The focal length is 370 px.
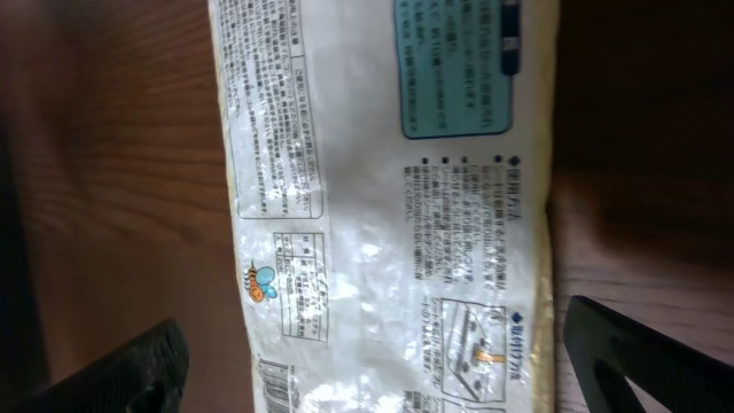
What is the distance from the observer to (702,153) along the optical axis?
0.325ft

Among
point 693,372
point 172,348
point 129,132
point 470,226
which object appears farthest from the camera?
point 129,132

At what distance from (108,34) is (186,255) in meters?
0.15

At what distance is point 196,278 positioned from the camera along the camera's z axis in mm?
229

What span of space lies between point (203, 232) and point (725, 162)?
0.23 m

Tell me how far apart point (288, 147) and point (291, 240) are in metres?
0.04

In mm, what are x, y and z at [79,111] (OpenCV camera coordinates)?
(-212, -70, 276)

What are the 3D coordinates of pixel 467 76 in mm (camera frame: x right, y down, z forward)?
(29, -36, 104)

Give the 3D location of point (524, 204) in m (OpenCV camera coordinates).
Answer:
(0.045, 0.000, 0.104)

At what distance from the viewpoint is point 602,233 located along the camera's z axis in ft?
0.38

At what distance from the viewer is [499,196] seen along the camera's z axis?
10.6 centimetres

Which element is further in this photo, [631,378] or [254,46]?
[254,46]

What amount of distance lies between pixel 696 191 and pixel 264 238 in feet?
0.46

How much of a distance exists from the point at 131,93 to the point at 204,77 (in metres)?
0.07

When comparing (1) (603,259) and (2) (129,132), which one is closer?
(1) (603,259)

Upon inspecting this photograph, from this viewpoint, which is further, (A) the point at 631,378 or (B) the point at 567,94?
(B) the point at 567,94

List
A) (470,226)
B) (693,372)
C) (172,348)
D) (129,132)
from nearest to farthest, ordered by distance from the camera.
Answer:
(693,372)
(172,348)
(470,226)
(129,132)

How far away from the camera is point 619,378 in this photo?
7.1 centimetres

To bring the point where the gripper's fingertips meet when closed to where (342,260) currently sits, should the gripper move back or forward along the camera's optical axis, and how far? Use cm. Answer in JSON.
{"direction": "forward", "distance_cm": 3.7}

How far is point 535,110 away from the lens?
10.0 cm

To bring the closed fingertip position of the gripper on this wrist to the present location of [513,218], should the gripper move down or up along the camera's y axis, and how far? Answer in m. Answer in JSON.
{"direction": "up", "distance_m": 0.031}

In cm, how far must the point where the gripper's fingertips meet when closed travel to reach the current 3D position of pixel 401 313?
3.4

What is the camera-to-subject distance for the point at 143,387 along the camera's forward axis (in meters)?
0.07

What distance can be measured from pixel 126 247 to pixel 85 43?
0.478 ft

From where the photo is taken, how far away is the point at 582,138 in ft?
0.37

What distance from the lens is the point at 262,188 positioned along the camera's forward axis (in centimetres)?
14.1

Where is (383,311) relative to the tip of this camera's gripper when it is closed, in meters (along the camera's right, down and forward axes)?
(0.007, 0.002, 0.034)
